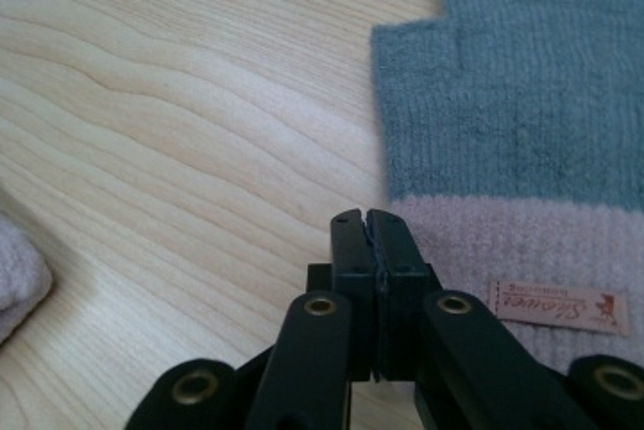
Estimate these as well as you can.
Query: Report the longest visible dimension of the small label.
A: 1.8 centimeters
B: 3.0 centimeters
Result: B
